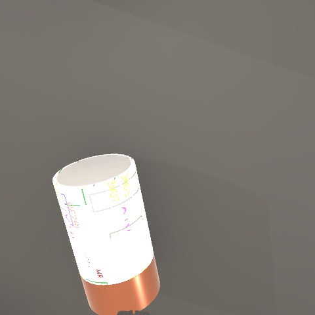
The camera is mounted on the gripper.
Q1. how far away is point (137, 251) from the camera in this shot
A) 15.8 cm
B) 8.6 cm
A1. A) 15.8 cm

Q2. how far away is point (215, 235) from the camera in this shot
A) 8.4 cm
B) 18.5 cm
A2. B) 18.5 cm

Q3. how far away is the battery at (109, 232) from the camera in this shot
A) 9.8 cm
B) 15.0 cm
A3. B) 15.0 cm

Q4. how far away is point (199, 2) from the camera in this shot
A) 8.6 cm
B) 5.0 cm
C) 2.9 cm
D) 14.8 cm
A4. D) 14.8 cm

Q5. how far away is point (91, 254) from the camera in this shot
A) 15.4 cm
B) 24.8 cm
A5. A) 15.4 cm

Q6. how far away is point (208, 107) from the camera in this shot
A) 7.9 cm
B) 16.3 cm
A6. B) 16.3 cm

